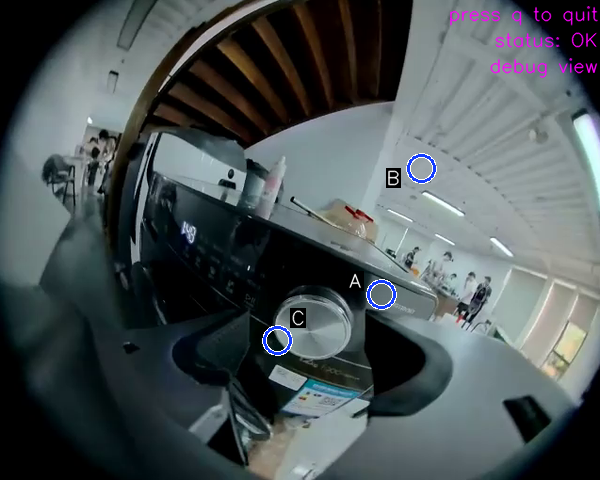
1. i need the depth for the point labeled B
Its depth is about 2.111 m.
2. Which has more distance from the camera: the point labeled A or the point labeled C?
The point labeled C, by depth.
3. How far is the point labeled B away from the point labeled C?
Best guess: 3.473 m.
